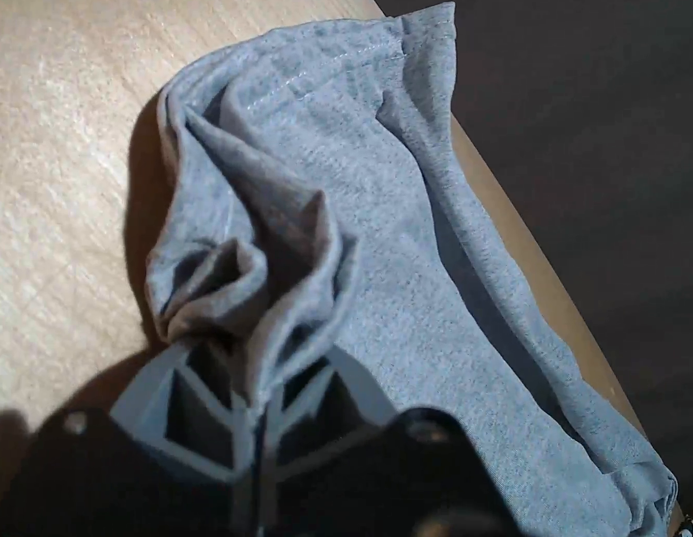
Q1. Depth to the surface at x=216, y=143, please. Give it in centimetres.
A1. 11.5 cm

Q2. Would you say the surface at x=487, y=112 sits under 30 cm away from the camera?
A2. no

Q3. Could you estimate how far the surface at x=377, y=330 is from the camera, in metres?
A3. 0.167 m

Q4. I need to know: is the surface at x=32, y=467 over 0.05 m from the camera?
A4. yes

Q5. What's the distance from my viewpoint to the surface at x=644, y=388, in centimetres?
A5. 108.1 cm

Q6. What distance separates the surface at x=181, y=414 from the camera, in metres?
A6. 0.096 m

